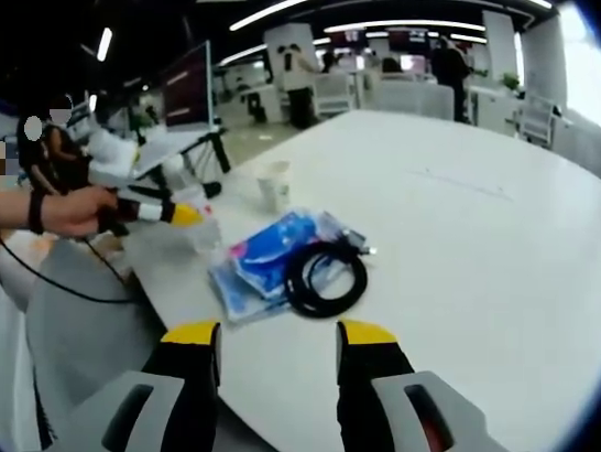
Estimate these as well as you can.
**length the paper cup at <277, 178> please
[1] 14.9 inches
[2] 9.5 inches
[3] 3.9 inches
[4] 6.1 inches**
3

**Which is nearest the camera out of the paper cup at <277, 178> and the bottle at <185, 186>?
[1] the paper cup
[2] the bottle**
2

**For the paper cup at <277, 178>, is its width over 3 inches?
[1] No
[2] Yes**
1

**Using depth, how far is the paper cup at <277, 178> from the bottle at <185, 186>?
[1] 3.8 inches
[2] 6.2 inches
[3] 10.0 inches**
2

